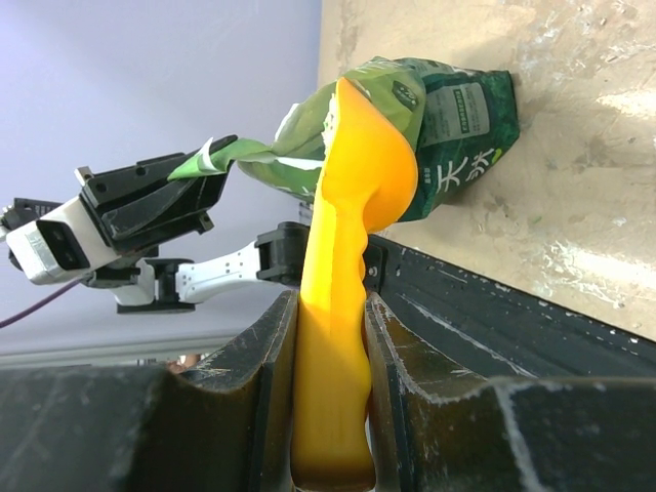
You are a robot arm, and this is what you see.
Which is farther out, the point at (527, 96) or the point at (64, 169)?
the point at (64, 169)
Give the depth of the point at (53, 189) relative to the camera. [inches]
27.8 inches
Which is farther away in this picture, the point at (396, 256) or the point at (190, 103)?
the point at (190, 103)
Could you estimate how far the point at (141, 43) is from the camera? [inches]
28.0 inches
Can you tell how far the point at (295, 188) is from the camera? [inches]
12.1 inches
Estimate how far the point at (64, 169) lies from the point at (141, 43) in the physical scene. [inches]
10.4 inches
